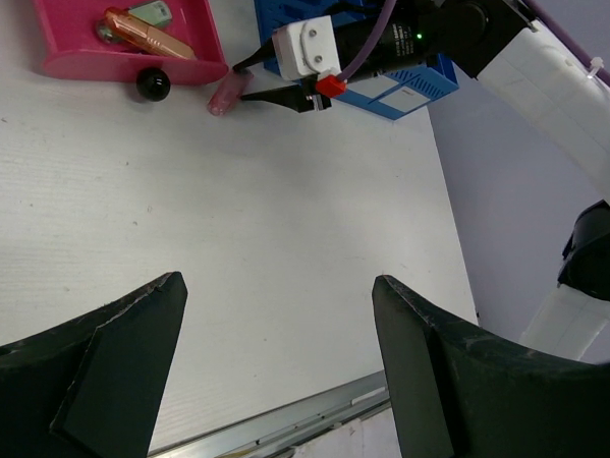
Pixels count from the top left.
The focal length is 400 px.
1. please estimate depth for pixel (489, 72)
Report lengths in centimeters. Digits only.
35.2
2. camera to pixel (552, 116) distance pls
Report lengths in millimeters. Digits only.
350
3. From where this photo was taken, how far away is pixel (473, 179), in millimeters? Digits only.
871
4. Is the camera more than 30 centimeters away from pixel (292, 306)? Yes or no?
yes
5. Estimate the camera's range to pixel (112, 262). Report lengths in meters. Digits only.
0.324
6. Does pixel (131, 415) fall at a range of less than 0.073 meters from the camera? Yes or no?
no
